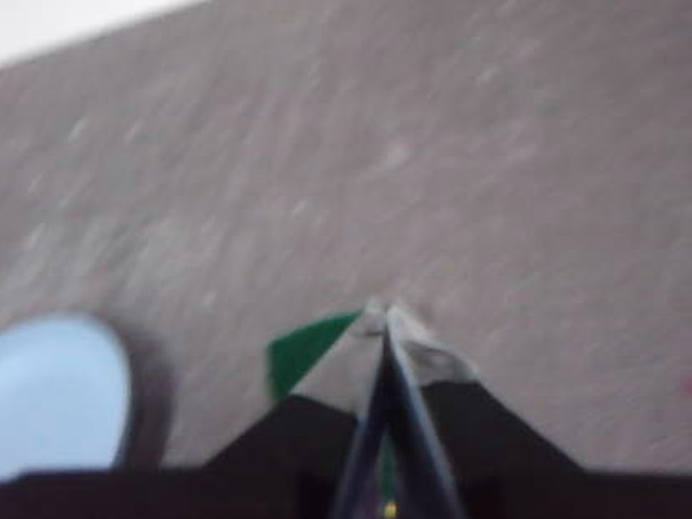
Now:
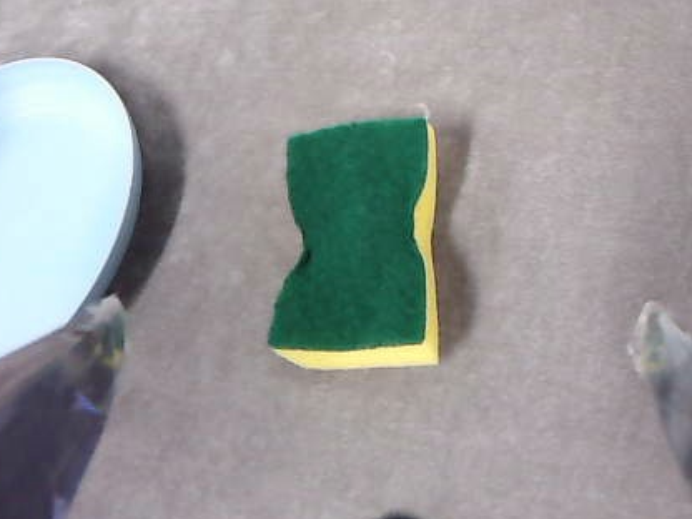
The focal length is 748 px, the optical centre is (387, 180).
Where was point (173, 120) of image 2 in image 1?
[162, 359]
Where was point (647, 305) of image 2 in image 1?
[603, 439]
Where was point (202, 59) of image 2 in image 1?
[186, 305]
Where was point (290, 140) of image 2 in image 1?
[267, 348]
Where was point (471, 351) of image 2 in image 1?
hidden
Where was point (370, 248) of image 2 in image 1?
hidden
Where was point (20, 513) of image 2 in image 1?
on the gripper
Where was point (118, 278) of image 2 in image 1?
hidden
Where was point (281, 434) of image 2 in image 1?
out of view
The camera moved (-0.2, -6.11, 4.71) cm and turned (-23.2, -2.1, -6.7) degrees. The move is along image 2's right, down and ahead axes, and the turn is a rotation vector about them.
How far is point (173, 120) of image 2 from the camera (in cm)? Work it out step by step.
In image 1: (162, 359)
Lens distortion: small
With the camera's turn undone = (162, 359) rotated by (23.2, 2.1, 6.7) degrees = (192, 26)
Disparity in y = 26 − 120 = -94 px
Pixels from centre = 26 − 180 = -154 px
Depth = (focal length × move down − pixels from centre × move ahead) ÷ disparity = (748 × (-6.11) − (-154) × 4.71) ÷ (-94) = (-4570.28 − (-725.34)) ÷ (-94) = -3844.94 ÷ (-94) = 40.9 cm
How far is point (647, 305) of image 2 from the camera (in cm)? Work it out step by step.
In image 1: (603, 439)
Lens distortion: small
With the camera's turn undone = (603, 439) rotated by (23.2, 2.1, 6.7) degrees = (607, 152)
Disparity in y = 152 − 305 = -153 px
Pixels from centre = 152 − 180 = -28 px
Depth = (focal length × move down − pixels from centre × move ahead) ÷ disparity = (748 × (-6.11) − (-28) × 4.71) ÷ (-153) = (-4570.28 − (-131.88)) ÷ (-153) = -4438.4 ÷ (-153) = 29.0 cm
